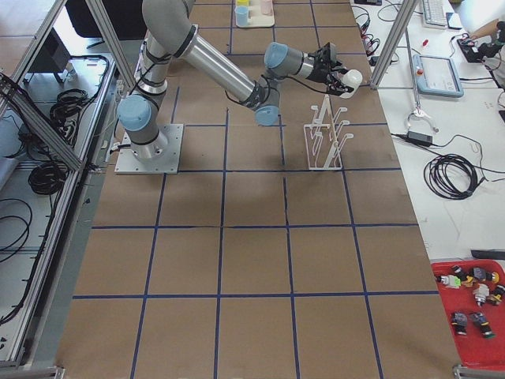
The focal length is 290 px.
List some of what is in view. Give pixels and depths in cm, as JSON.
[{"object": "cream plastic tray", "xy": [258, 18], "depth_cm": 169.0}, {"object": "red parts tray", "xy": [473, 290], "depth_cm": 100.0}, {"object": "teach pendant tablet", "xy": [434, 76], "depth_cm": 152.0}, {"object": "aluminium frame post", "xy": [405, 15], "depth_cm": 109.7}, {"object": "coiled black cable", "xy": [450, 177], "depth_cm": 122.9}, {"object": "white keyboard", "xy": [436, 16], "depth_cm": 176.2}]
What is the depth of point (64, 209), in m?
1.83
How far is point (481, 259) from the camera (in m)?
1.03
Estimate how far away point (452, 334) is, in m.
0.89
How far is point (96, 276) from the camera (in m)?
0.98
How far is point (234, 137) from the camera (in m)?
1.26
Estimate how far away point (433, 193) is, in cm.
120.3
